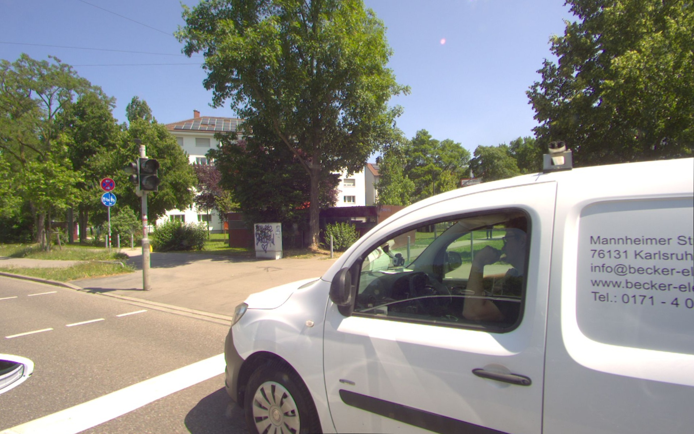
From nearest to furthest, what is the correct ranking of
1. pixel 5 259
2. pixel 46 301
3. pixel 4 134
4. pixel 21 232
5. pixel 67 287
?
pixel 46 301
pixel 67 287
pixel 5 259
pixel 4 134
pixel 21 232

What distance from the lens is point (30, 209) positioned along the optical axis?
34086mm

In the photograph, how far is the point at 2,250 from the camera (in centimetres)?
2037

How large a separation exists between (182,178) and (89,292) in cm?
2259

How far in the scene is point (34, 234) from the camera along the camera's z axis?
113 ft

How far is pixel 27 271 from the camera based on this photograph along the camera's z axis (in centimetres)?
1195

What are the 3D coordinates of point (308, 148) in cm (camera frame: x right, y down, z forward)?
(-169, -318, 1551)

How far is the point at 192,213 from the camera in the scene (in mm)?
51073

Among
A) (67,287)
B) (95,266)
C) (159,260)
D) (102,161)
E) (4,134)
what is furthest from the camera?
(102,161)

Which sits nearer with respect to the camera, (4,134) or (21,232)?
(4,134)

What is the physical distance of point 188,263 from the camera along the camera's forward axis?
13.1 m

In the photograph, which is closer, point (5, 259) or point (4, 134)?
point (5, 259)

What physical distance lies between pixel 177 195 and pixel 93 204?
11.6 m

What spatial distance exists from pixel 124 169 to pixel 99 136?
180 inches

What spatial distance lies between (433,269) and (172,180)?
30011 mm

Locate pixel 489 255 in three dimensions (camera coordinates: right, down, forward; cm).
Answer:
(72, 16, 178)

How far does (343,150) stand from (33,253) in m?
16.4

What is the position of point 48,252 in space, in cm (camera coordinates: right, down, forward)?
(-1450, 134, 1720)

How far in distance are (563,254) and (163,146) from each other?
3228 cm

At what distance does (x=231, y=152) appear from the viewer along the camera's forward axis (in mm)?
16320

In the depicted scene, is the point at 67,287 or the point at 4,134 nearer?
the point at 67,287

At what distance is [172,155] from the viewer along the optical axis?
30044 mm

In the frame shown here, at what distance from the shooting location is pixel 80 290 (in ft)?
29.3
